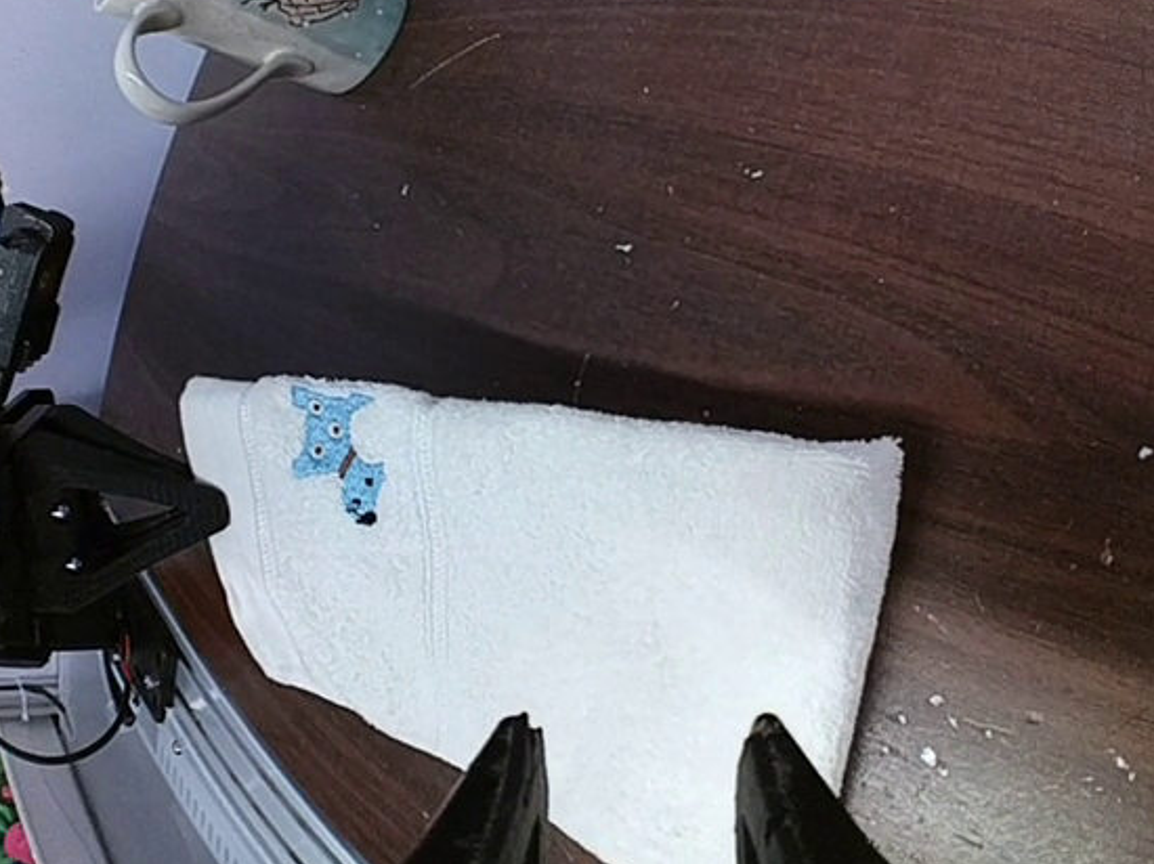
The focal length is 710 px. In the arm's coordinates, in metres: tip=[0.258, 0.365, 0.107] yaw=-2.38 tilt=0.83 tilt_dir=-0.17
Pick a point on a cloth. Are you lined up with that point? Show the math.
Cloth: pixel (441, 565)
Spot straight below the gripper: (821, 653)
Offset right in the image: about -0.112 m
Offset up in the image: about 0.020 m
Image right, in the arm's axes = (cos(yaw), sin(yaw)) = (cos(-2.38), sin(-2.38)) = (-0.724, -0.690)
Image up, in the arm's axes = (-sin(yaw), cos(yaw)) = (0.690, -0.724)
Move = offset right * image right + offset up * image up = -0.112 * (-0.724, -0.690) + 0.020 * (0.690, -0.724) = (0.095, 0.063) m
New position = tip + move = (0.258, 0.365) + (0.095, 0.063) = (0.353, 0.428) m
Length of the move = sqrt(0.095^2 + 0.063^2) = 0.114 m
Lined up (within 0.02 m)? 0.114 >= 0.02, so no
